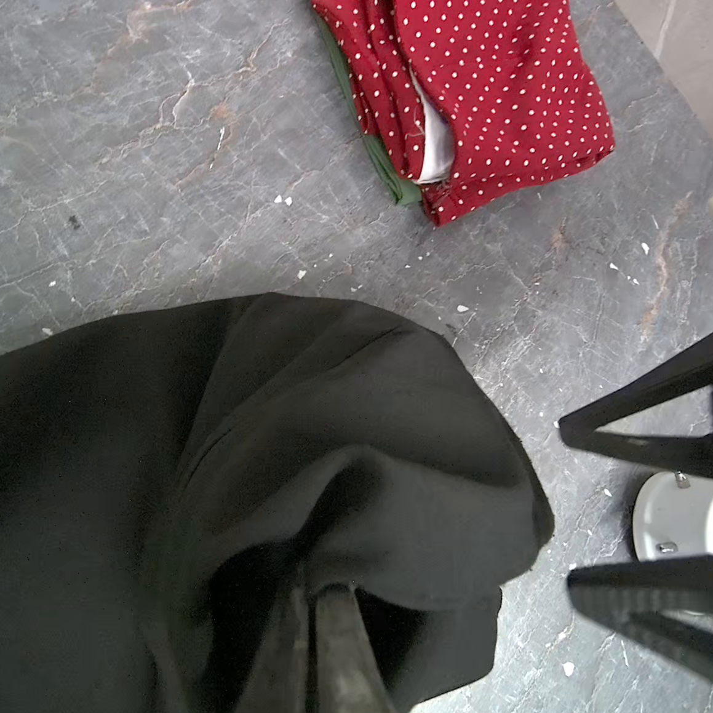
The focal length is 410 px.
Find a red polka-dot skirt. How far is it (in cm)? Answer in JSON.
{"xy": [493, 55], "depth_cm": 30.4}
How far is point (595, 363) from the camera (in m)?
0.324
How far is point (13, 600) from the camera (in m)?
0.179
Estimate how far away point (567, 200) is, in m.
0.360
